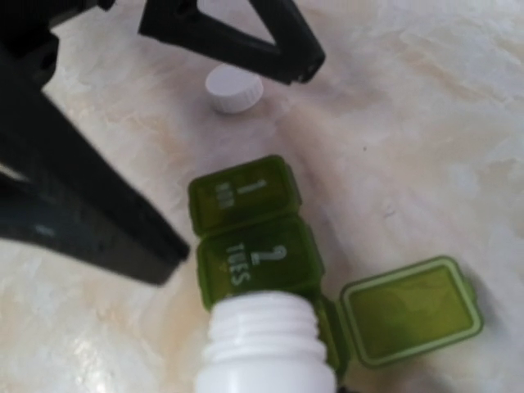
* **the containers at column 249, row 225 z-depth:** 0.15m
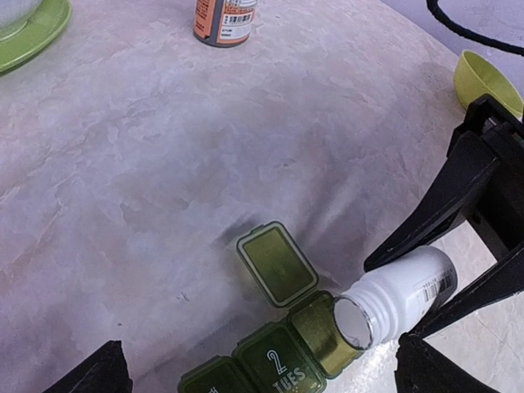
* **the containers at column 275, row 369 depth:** 0.12m
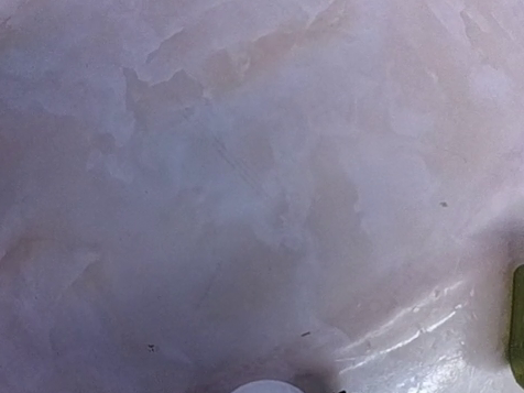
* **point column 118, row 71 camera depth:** 0.11m
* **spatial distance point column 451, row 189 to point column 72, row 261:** 0.11m
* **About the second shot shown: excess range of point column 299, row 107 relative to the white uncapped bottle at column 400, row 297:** 0.14m
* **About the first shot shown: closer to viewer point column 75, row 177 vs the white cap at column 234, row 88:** point column 75, row 177
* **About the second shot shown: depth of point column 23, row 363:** 0.11m
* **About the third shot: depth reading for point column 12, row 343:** 0.09m
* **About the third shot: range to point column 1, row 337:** 0.09m
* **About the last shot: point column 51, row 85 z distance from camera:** 0.10m
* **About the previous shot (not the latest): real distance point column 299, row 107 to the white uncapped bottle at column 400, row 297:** 0.18m
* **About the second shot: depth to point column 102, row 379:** 0.07m
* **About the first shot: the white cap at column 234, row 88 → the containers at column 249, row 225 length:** 0.09m
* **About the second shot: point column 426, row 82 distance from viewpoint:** 0.34m
